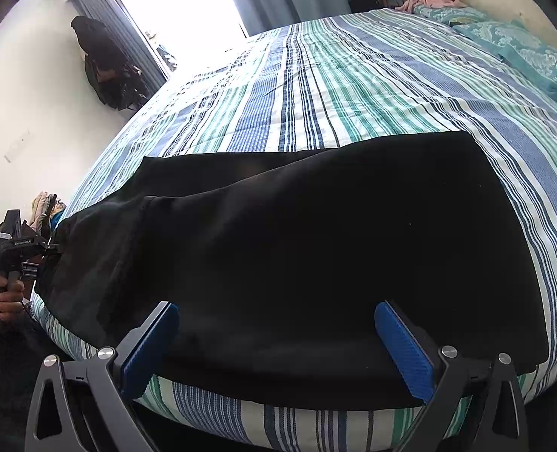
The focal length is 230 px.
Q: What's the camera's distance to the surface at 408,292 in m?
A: 0.109
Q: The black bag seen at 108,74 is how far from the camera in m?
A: 1.447
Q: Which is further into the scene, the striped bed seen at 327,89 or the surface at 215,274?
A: striped bed seen at 327,89
